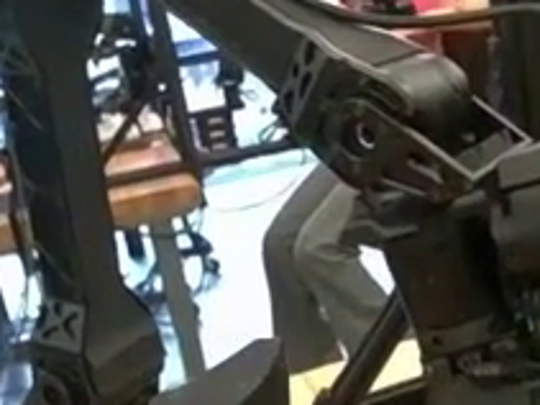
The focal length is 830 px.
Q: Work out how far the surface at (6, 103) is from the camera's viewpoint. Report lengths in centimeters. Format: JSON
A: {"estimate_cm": 51.7}
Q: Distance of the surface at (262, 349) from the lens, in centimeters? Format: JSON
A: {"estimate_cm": 10.3}
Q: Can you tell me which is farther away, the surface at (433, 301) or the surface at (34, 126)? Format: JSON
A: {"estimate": "surface at (34, 126)"}
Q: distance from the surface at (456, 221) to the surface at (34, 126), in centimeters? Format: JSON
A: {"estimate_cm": 27.2}
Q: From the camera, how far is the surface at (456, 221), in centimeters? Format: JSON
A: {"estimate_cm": 36.2}
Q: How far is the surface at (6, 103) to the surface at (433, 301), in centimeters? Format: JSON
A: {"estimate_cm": 28.6}
